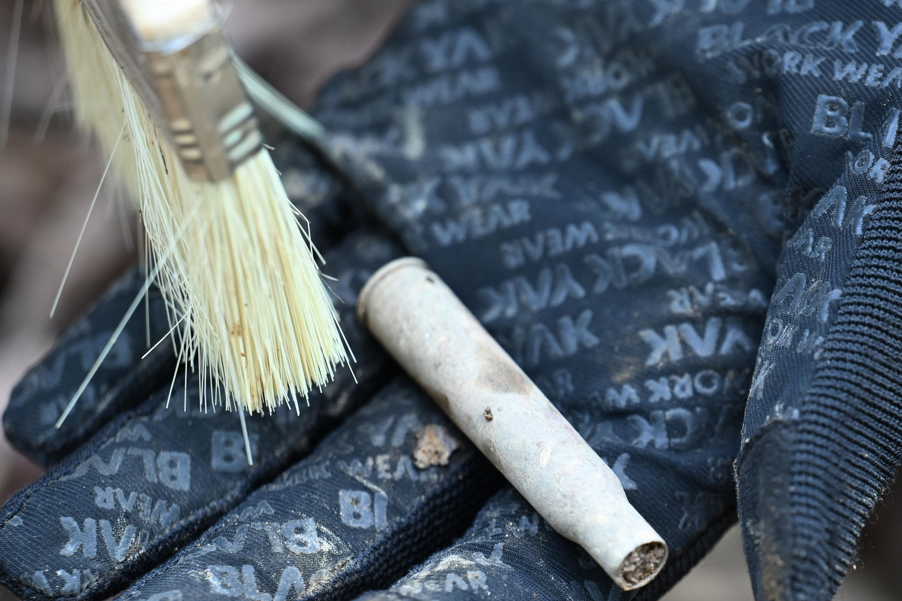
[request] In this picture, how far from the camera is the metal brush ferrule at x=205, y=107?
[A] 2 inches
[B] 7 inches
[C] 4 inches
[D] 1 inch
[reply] [B] 7 inches
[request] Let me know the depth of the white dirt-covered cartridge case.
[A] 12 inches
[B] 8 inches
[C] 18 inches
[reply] [B] 8 inches
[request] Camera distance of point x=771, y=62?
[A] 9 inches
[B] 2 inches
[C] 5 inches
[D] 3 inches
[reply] [A] 9 inches
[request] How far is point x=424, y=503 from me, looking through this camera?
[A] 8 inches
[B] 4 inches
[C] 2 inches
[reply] [A] 8 inches
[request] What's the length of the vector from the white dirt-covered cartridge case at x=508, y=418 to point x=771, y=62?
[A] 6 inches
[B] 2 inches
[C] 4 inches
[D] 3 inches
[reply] [D] 3 inches
